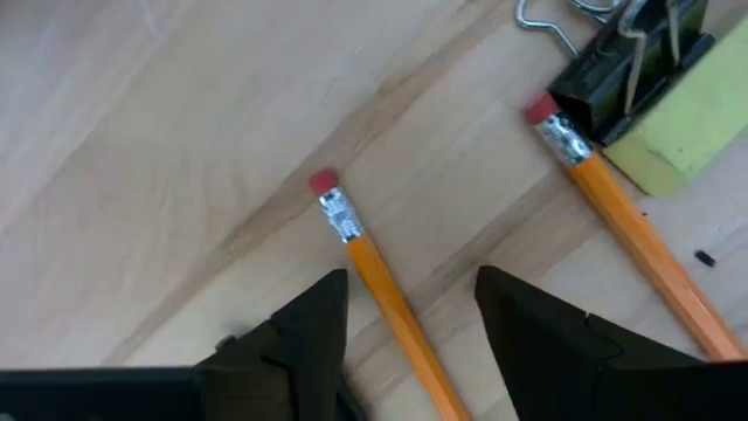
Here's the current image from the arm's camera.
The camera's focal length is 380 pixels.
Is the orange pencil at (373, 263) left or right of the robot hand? Left.
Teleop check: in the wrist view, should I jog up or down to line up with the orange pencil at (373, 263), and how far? Up: 0.5 in.
